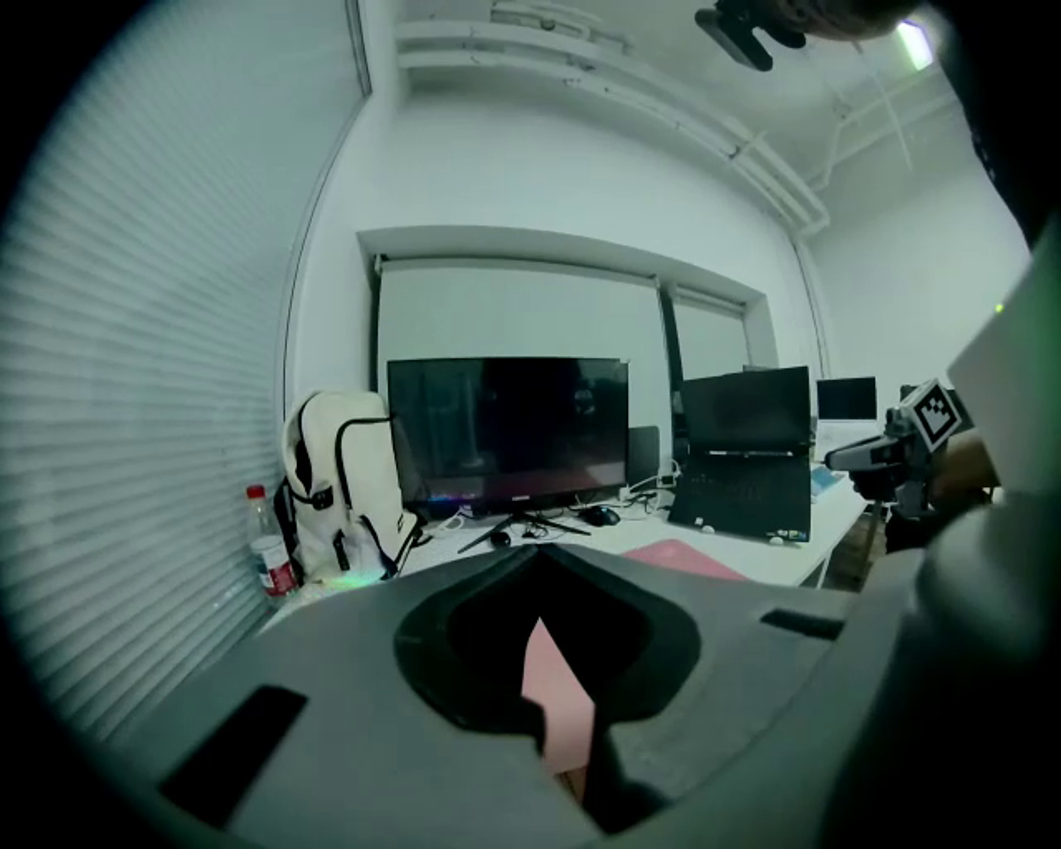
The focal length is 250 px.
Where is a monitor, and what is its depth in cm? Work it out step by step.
Location: (491, 435)
Edges: (507, 358), (510, 507)
Size in the image = √((510 - 507)² + (507 - 358)²) = 149 px
True size ≈ 37.7 cm
Distance = focal length · true size / size in the image = 250 · 37.7 / 149 = 63.3 cm
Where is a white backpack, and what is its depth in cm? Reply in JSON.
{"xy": [337, 450], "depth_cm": 37.3}
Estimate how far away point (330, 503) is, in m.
0.36
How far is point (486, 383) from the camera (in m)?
0.59
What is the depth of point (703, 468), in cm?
66.2
